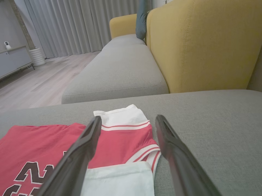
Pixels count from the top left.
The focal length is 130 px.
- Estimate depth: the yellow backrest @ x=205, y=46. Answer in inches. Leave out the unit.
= 19.3
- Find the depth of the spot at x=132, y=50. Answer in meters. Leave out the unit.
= 1.250
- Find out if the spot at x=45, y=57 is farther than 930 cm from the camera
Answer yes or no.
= no
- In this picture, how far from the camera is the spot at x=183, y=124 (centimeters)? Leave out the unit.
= 31.7
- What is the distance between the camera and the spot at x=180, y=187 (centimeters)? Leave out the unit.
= 5.9
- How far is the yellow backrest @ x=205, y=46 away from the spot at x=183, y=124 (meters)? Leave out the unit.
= 0.330
